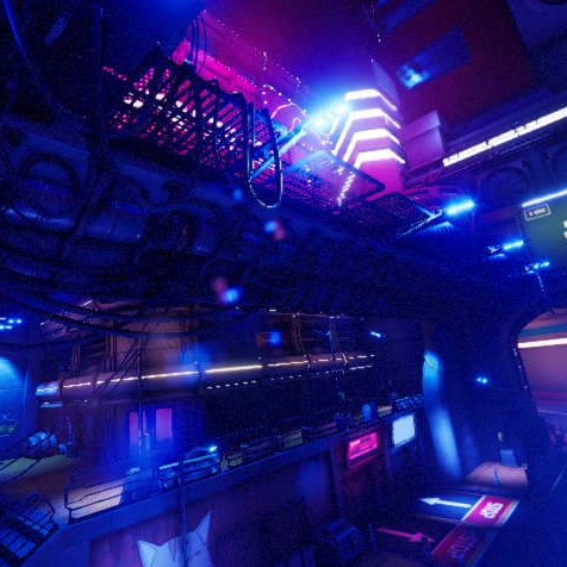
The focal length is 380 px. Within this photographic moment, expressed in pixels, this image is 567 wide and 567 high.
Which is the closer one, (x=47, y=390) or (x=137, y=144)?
(x=137, y=144)

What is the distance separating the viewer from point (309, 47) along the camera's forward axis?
2086 inches

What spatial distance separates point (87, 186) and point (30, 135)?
118 inches

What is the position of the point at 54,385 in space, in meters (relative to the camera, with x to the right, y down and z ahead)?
(-15.19, 6.65, 24.53)

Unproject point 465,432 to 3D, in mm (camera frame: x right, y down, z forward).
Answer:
(13057, 10731, 29852)

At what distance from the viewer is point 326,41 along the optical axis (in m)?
51.5

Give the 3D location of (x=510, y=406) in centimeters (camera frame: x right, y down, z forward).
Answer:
(1655, 892, 3035)

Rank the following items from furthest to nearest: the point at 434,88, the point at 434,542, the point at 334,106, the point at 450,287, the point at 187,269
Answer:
the point at 434,88 → the point at 450,287 → the point at 434,542 → the point at 187,269 → the point at 334,106

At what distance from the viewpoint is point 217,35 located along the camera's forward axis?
1190 inches

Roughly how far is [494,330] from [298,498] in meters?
22.4

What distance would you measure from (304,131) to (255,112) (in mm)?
1428

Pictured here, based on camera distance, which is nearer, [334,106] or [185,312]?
[334,106]

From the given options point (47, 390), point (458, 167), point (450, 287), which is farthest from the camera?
point (458, 167)

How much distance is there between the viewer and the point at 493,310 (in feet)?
105

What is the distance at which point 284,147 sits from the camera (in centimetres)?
760

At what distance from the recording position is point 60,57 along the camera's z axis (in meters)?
6.28

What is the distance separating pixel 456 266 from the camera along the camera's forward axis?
20.7 meters

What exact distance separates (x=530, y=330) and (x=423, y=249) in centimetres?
5398

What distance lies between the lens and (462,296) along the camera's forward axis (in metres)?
23.1

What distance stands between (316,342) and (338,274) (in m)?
18.9

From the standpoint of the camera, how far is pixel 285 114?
33198 millimetres

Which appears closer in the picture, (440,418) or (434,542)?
(434,542)

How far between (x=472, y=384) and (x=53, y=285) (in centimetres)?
3307
